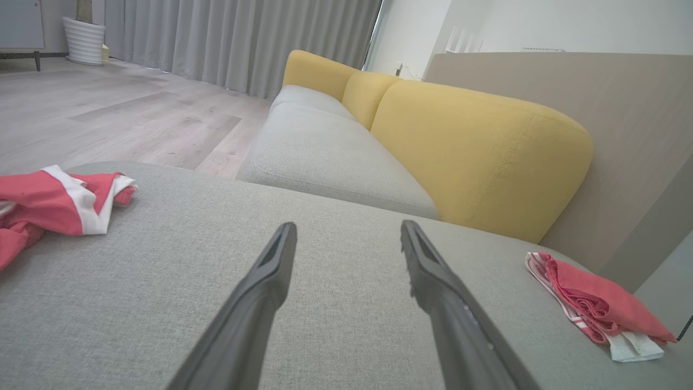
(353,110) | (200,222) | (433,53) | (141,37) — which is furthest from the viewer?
(141,37)

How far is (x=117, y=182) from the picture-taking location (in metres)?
0.30

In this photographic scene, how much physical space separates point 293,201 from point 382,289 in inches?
8.82

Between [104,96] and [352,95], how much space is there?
1.84m

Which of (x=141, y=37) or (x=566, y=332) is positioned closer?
(x=566, y=332)

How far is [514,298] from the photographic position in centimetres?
36.8

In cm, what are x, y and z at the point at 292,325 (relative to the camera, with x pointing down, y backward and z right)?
(10.6, -23.5, -4.8)

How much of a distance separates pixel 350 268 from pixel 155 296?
19.6 cm

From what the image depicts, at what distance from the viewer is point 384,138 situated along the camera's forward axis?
1430 mm

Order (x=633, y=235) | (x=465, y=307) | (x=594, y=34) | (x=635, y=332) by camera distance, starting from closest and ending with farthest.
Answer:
(x=465, y=307), (x=635, y=332), (x=633, y=235), (x=594, y=34)

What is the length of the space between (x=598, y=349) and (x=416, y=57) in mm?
2141

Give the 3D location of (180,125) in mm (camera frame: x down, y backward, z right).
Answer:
(-526, -1681, -1075)

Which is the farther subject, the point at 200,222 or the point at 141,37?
the point at 141,37

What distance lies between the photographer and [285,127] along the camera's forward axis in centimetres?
95.2

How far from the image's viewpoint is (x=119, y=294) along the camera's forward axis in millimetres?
213

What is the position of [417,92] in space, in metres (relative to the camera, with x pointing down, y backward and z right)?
(-0.524, -1.204, 0.322)

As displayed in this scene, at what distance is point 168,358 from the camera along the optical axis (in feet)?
0.61

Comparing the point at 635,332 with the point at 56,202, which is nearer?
the point at 56,202

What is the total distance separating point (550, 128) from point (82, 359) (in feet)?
2.91

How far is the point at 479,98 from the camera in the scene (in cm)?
83.2

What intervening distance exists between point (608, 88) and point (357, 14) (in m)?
3.33

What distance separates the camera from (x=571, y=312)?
38.0 centimetres

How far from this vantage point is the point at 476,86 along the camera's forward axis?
1303 millimetres
